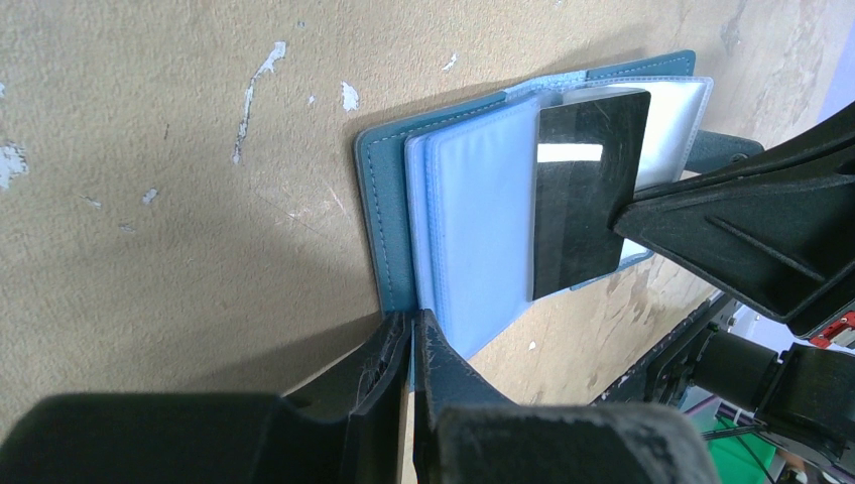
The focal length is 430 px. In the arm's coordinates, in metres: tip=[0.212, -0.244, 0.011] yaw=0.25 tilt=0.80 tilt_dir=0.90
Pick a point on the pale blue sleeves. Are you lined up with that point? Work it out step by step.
Pale blue sleeves: pixel (482, 232)
Going straight down, the gripper lands at: (397, 309)
Error right in the image ≈ 0.029 m
Error up in the image ≈ 0.027 m
Image right, in the arm's axes = (cos(yaw), sin(yaw)) = (cos(0.25), sin(0.25)) = (0.969, 0.247)
Image up, in the arm's axes = (-sin(yaw), cos(yaw)) = (-0.247, 0.969)
Move = error right · image right + error up · image up = 0.029 · (0.969, 0.247) + 0.027 · (-0.247, 0.969) = (0.021, 0.033) m
Target = tip + move = (0.212, -0.244) + (0.021, 0.033) = (0.233, -0.211) m
Distance to move = √(0.021² + 0.033²) = 0.039 m
Lined up (within 0.02 m)? 0.039 ≥ 0.02, so no
